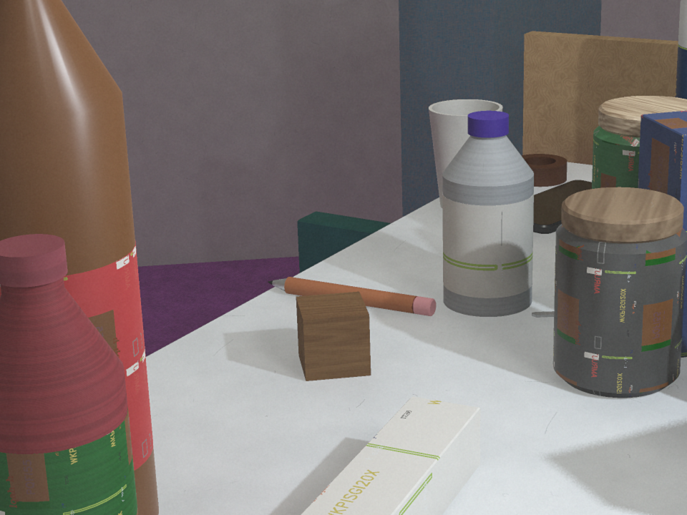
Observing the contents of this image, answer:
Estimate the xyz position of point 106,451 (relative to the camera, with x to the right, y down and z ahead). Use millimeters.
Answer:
(-100, 82, 561)

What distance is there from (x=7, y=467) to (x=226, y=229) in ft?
10.41

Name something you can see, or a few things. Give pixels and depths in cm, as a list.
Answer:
- block (333, 336): 87.7 cm

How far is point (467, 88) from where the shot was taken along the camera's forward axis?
8.031 ft

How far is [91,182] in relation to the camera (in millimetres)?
631

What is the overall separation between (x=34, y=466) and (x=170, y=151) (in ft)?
10.23

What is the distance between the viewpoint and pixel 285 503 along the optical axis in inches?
28.82

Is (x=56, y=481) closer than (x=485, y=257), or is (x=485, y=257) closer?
(x=56, y=481)

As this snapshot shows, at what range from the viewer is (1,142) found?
61.0 centimetres

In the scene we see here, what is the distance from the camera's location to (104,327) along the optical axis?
65.5 cm

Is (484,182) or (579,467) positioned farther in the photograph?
(484,182)

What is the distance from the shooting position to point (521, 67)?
2.51 m

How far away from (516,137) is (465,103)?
1309 millimetres

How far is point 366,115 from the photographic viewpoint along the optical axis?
143.48 inches

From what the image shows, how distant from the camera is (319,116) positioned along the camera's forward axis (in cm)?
363.2

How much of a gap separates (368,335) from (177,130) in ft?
9.17

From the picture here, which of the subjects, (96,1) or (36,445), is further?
(96,1)

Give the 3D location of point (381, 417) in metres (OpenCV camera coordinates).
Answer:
(0.024, 0.100, 0.830)
